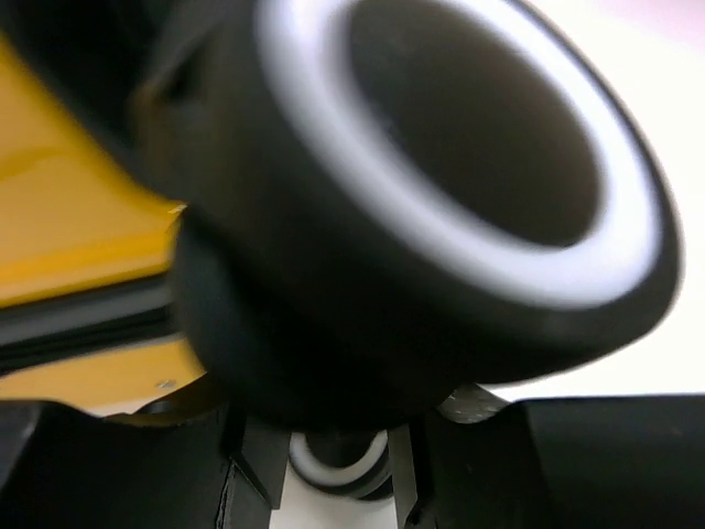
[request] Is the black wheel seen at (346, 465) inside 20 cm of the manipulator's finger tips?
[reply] yes
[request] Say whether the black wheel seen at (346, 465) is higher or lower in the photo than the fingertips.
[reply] lower
